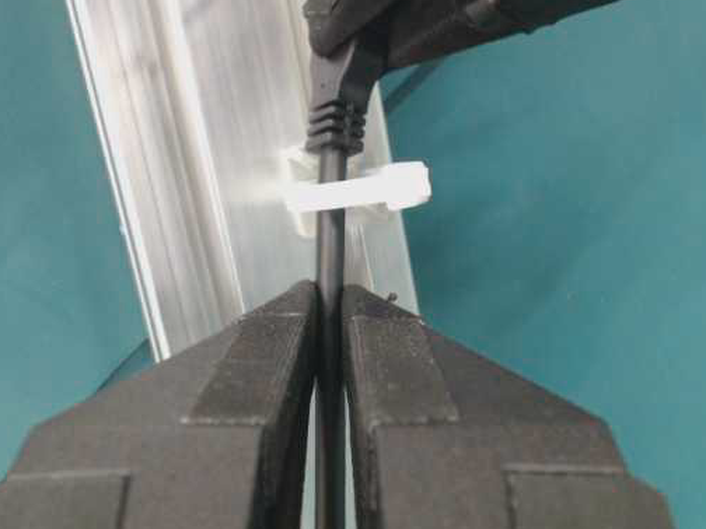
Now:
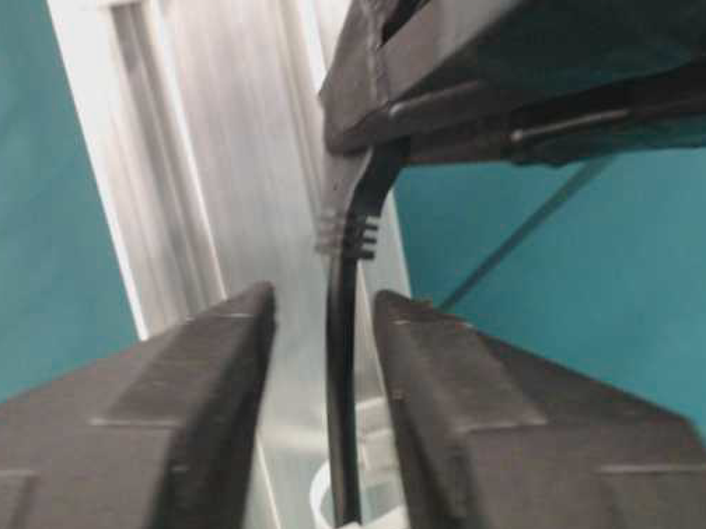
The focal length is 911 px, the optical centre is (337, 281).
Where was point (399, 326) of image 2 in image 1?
on the gripper
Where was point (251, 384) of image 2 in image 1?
on the gripper
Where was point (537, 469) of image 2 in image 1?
on the gripper
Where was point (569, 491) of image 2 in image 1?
on the gripper
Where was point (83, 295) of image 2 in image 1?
[32, 51]
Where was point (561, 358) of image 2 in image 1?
[524, 166]
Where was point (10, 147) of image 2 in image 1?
out of view
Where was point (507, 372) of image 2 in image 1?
on the gripper
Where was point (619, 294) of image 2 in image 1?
[580, 102]
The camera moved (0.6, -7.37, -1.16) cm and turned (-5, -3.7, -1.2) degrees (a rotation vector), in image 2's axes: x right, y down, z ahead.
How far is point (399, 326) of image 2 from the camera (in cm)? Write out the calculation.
In image 1: it moves with the camera, so can't triangulate
Depth by eye ~ 13.4 cm
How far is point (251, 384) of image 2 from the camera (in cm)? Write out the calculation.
In image 1: it moves with the camera, so can't triangulate
Depth by eye ~ 14.3 cm
